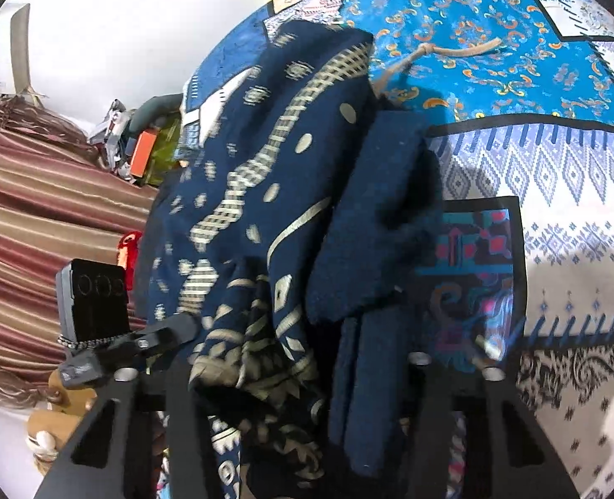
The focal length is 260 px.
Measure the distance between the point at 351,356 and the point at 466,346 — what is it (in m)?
0.065

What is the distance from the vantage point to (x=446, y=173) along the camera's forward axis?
0.387 ft

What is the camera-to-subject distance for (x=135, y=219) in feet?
5.096

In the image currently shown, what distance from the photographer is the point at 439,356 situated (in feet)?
0.332

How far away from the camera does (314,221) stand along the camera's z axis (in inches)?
3.39

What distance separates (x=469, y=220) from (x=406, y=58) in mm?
134

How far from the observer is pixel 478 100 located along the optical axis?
10.7 centimetres

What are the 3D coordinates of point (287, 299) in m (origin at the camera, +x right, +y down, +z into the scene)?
(-0.007, 0.017, 0.087)

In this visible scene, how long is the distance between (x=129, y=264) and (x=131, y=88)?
1186 mm

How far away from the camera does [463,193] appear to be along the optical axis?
113 millimetres

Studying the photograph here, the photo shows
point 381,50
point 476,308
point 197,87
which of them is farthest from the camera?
point 197,87

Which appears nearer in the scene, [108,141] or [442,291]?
[442,291]

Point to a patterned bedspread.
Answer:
[545,170]

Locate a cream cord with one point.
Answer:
[448,52]

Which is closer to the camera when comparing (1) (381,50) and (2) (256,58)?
(1) (381,50)

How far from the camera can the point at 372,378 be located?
6.3cm

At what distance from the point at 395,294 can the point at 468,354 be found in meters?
0.057

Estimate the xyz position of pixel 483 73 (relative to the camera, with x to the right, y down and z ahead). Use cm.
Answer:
(11.6, -11.5, 11.0)

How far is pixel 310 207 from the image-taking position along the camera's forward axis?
0.087 meters
